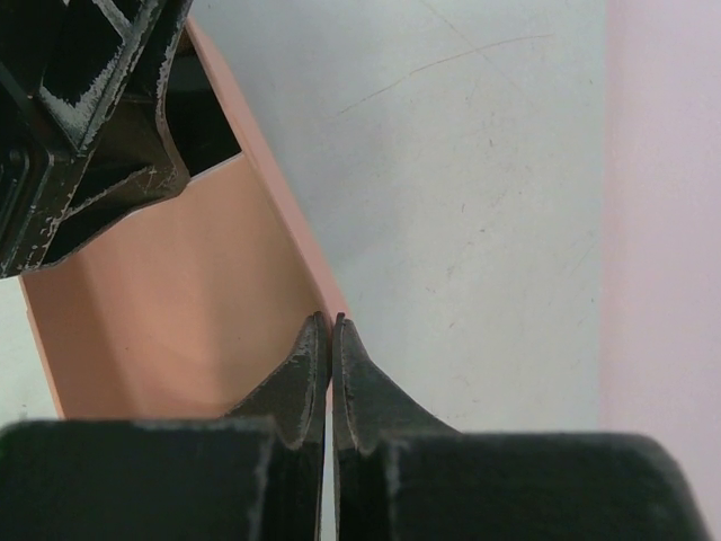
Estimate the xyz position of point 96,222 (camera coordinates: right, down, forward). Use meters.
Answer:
(-0.091, -0.016, 0.161)

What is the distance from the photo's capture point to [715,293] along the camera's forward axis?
1.745ft

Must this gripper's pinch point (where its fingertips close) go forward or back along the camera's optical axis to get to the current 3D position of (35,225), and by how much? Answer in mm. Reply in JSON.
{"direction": "back", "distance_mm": 29}

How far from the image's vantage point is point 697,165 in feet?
1.634

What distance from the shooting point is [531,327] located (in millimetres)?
532

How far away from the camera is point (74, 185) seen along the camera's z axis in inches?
4.64

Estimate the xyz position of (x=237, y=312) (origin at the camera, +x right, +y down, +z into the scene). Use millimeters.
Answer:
(-48, 17, 188)

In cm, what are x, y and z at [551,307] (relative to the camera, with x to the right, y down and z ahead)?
(21.1, 4.1, 55.1)

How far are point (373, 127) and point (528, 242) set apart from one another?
232mm

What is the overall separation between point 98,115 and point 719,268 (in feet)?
1.963

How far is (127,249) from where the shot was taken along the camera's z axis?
0.657 ft

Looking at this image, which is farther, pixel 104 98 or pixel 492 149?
pixel 492 149

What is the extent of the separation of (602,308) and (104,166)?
2.055 feet

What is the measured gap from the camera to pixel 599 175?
0.556 meters

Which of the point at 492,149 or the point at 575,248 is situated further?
the point at 575,248

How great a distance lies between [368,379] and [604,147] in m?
0.550

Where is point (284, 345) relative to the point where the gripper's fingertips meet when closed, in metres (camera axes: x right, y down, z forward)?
(-0.019, 0.011, 0.032)

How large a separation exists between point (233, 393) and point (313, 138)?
185 millimetres

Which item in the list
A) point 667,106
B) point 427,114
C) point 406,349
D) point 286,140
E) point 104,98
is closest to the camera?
point 104,98

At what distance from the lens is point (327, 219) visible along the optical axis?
1.091 ft

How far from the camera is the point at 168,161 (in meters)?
0.171

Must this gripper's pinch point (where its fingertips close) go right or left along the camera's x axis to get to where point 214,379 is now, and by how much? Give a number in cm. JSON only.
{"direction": "left", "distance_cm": 4.8}

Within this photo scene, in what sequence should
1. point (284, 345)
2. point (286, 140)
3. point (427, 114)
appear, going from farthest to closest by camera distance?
point (427, 114)
point (286, 140)
point (284, 345)

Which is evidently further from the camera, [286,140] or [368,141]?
[368,141]

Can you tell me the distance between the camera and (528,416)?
1.874 feet

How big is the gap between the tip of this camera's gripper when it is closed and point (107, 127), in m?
0.087

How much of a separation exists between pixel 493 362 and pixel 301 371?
1.429 ft
